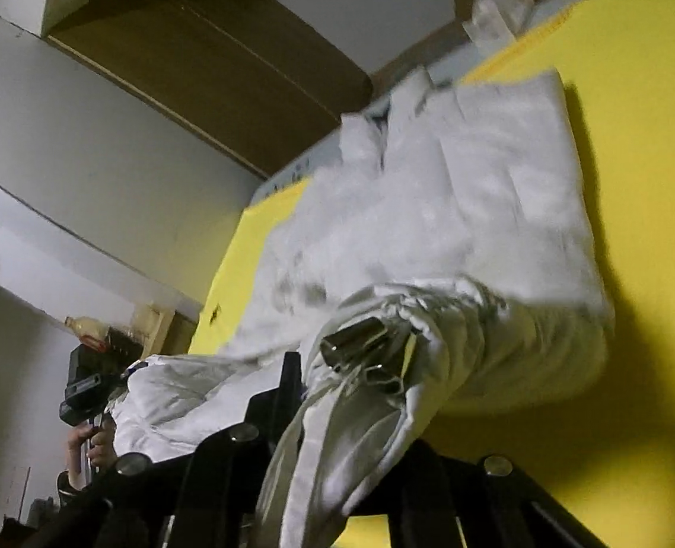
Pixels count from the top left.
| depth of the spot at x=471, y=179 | 30.2 cm. |
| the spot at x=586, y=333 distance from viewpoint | 17.4 cm. |
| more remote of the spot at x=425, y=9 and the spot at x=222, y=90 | The spot at x=425, y=9. |
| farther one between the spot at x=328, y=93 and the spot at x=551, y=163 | The spot at x=328, y=93. |
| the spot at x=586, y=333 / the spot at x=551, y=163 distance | 14.3 cm. |
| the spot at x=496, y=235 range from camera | 25.6 cm. |
